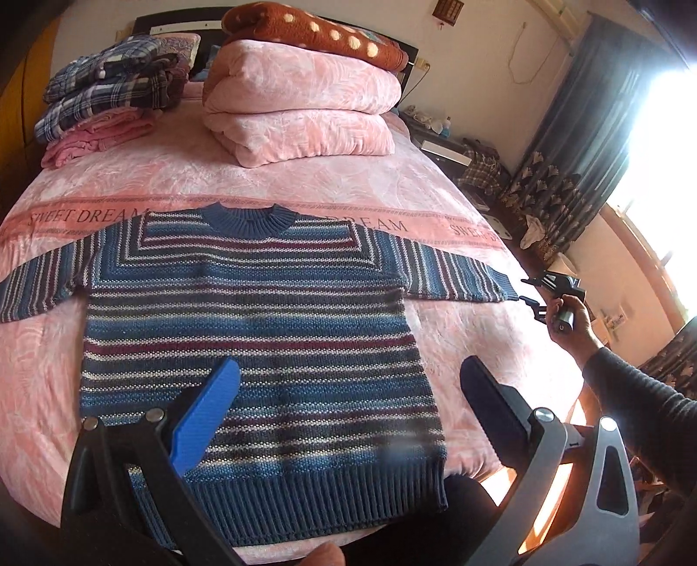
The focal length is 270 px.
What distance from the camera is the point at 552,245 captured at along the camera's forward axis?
6.081ft

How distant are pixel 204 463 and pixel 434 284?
49.2 cm

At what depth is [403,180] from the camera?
2.735 ft

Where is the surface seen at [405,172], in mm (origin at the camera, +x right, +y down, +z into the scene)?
(202, -411, 894)

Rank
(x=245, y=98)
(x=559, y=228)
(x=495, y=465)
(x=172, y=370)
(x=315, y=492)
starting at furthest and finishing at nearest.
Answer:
(x=559, y=228) → (x=245, y=98) → (x=495, y=465) → (x=172, y=370) → (x=315, y=492)

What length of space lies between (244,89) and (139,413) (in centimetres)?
65.1

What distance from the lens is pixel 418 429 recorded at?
12.39 inches

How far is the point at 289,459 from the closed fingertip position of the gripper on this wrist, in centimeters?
21.3

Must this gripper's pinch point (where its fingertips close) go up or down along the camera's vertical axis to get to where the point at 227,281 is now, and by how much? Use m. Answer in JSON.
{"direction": "up", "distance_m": 0.040}

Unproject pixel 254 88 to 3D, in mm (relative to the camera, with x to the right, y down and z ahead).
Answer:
(-218, -452, 461)

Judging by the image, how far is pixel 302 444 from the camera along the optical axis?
0.862ft

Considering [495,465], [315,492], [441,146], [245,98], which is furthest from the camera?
[441,146]

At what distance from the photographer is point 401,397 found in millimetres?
344

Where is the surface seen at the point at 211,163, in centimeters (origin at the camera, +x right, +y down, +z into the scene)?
(-36.1, -31.8, 57.9)

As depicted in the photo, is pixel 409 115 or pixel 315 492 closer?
pixel 315 492

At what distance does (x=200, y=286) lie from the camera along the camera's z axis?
1.153 ft

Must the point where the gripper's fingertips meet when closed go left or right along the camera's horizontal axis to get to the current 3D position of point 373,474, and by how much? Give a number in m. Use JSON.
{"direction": "right", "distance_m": 0.029}

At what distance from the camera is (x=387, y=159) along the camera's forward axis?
923 mm

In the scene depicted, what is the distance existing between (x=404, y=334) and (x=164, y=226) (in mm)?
463

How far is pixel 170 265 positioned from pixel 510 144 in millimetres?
2925

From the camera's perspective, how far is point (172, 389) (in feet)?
0.834

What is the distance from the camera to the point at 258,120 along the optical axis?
0.560 m

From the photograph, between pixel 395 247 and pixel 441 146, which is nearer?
pixel 395 247

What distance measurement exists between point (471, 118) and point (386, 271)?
2221 mm

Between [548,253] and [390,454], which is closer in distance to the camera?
[390,454]

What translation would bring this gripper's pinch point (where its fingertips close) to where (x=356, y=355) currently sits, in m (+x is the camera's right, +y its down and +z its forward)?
(0.011, 0.064, 0.240)

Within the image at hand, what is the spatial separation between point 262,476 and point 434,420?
0.237 m
